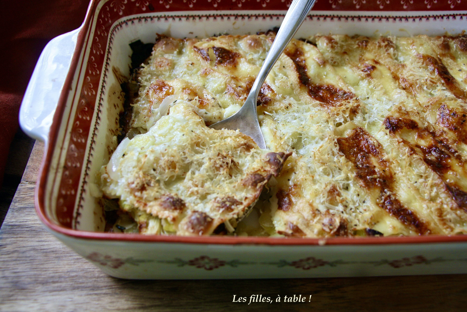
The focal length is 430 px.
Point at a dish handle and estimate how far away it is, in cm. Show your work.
Pixel: (47, 85)
Edges: (29, 135), (66, 33)
Size in pixels = sqrt((66 - 29)**2 + (135 - 33)**2) = 109 px
True size ~ 7.0 cm
Distance = focal length * true size / size in pixels = 430 * 7.0 / 109 = 27.6 cm
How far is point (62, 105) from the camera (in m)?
0.271
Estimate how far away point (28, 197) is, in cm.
33.0
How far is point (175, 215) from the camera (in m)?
0.264
